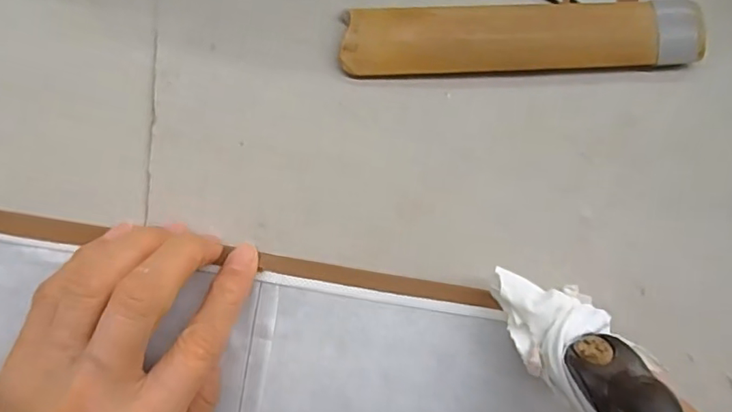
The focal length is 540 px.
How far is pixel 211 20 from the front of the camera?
0.785 ft

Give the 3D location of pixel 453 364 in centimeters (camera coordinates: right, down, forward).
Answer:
(4.0, 7.3, 25.2)

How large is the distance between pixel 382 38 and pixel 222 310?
0.448 ft

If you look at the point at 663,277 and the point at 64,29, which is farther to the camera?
the point at 663,277

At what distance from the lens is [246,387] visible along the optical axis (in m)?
0.236

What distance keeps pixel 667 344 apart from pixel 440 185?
13.3 cm

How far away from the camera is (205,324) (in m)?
0.210

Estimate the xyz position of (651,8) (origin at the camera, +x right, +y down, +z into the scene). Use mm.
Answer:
(136, -94, 263)

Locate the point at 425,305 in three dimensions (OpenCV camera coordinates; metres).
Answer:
(0.027, 0.045, 0.248)

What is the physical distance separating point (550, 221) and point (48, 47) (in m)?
0.242

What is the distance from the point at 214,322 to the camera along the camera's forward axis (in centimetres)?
21.2

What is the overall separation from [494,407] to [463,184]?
104mm

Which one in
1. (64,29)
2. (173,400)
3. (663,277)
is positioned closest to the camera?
(173,400)

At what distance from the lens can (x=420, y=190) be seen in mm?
255

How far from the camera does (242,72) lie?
9.50 inches

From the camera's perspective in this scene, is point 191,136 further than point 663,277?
No

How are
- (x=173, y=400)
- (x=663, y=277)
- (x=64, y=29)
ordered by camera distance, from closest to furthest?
(x=173, y=400), (x=64, y=29), (x=663, y=277)

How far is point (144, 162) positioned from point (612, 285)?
22.4 cm

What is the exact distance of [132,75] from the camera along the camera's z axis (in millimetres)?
234

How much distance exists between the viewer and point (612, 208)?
10.58 inches

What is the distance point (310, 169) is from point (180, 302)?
80 millimetres

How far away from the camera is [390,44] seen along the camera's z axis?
0.244m

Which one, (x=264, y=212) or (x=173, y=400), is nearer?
(x=173, y=400)
